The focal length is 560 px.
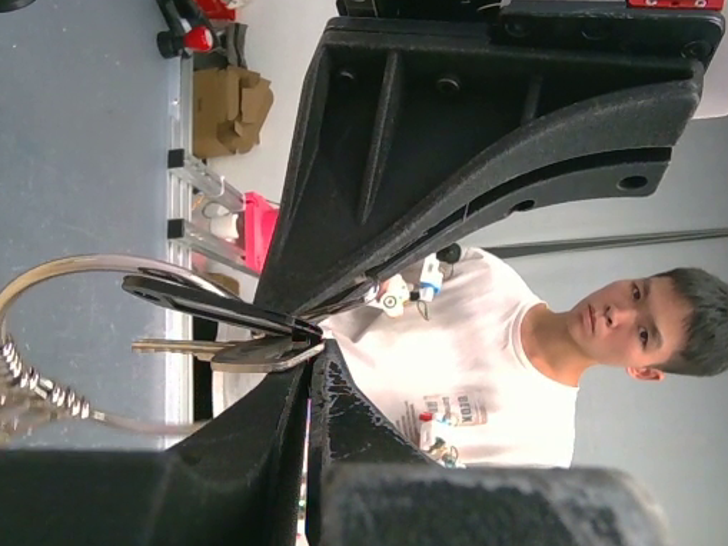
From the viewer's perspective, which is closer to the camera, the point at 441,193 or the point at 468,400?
the point at 441,193

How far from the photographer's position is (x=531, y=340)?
1.064 m

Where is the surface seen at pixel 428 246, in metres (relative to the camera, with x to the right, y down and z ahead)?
(0.018, -0.008, 0.158)

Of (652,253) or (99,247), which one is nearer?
(99,247)

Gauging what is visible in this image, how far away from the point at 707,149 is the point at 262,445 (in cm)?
338.6

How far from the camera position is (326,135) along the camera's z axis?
6.24 inches

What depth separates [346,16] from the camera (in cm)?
15.5

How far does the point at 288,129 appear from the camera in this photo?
2.694 metres

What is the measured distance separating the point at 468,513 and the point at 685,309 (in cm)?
97.4

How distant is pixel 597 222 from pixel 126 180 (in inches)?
104.56

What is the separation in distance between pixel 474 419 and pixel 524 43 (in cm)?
96.0

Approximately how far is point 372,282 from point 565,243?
9.539ft

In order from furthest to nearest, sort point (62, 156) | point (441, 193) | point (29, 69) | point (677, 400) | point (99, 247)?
1. point (677, 400)
2. point (99, 247)
3. point (62, 156)
4. point (29, 69)
5. point (441, 193)

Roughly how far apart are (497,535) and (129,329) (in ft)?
2.403

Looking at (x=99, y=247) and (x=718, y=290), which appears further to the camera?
(x=718, y=290)

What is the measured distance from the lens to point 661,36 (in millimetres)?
128

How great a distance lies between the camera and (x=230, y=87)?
99.58 inches

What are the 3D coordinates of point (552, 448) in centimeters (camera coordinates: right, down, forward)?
(33.8, 31.4, 101.6)

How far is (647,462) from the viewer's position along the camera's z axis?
2614 millimetres

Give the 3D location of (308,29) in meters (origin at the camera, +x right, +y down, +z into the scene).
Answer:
(-0.284, -1.240, 2.782)

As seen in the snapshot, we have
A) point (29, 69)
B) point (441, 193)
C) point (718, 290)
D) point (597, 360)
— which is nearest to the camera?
point (441, 193)

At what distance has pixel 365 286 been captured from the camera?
0.509 feet

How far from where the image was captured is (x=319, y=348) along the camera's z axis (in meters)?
0.133
